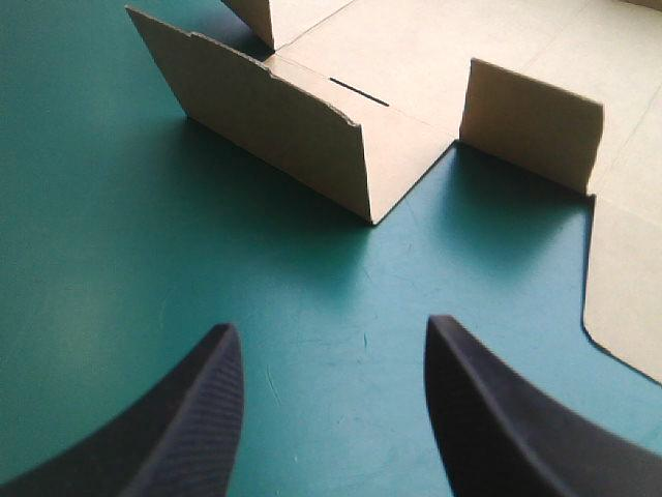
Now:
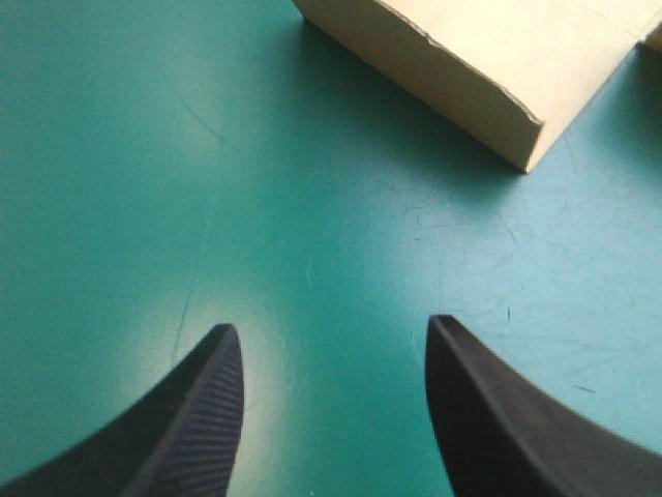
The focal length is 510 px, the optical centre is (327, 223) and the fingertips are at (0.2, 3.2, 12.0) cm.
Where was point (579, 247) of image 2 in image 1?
[425, 280]
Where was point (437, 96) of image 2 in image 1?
[293, 157]
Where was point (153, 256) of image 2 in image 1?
out of view
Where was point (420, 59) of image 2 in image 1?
[271, 107]
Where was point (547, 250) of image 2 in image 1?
[397, 283]
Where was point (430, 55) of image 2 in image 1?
[275, 93]
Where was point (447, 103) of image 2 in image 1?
[300, 159]
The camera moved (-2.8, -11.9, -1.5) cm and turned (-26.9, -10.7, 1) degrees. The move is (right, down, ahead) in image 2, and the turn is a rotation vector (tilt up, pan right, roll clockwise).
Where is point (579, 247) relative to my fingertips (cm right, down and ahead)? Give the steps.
Same point in image 1: (425, 280)
Lens distortion: small
With the camera's turn undone = (425, 280) rotated by (26.9, 10.7, -1) degrees = (539, 24)
Parallax in y = 24 − 247 = -223 px
Pixels from centre = 24 − 223 = -199 px
Depth = (focal length × move down − pixels from centre × move ahead) ÷ parallax = (510 × (-11.9) − (-199) × (-1.5)) ÷ (-223) = (-6069 − 298.5) ÷ (-223) = -6367.5 ÷ (-223) = 28.6 cm
Right of the camera = (x − centre x) × depth ÷ focal length = (579 − 327) × 28.6 ÷ 510 = 14.1 cm
Down from the camera = (y − centre y) × depth ÷ focal length = (247 − 223) × 28.6 ÷ 510 = 1.3 cm
Offset = (right, down, depth) − fingertips = (14.1, 1.3, 28.6) − (0.2, 3.2, 12.0) = (13.9, -1.9, 16.6) cm
Between the fingers? no
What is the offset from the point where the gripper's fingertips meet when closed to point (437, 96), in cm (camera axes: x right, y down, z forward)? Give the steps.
Same point in image 1: (293, 157)
Lens distortion: small
With the camera's turn undone = (293, 157) rotated by (26.9, 10.7, -1) degrees = (390, -127)
Parallax in y = -127 − 96 = -223 px
Pixels from centre = -127 − 223 = -350 px
Depth = (focal length × move down − pixels from centre × move ahead) ÷ parallax = (510 × (-11.9) − (-350) × (-1.5)) ÷ (-223) = (-6069 − 525) ÷ (-223) = -6594 ÷ (-223) = 29.6 cm
Right of the camera = (x − centre x) × depth ÷ focal length = (437 − 327) × 29.6 ÷ 510 = 6.4 cm
Down from the camera = (y − centre y) × depth ÷ focal length = (96 − 223) × 29.6 ÷ 510 = -7.4 cm
Offset = (right, down, depth) − fingertips = (6.4, -7.4, 29.6) − (0.2, 3.2, 12.0) = (6.2, -10.6, 17.6) cm
Between the fingers? no
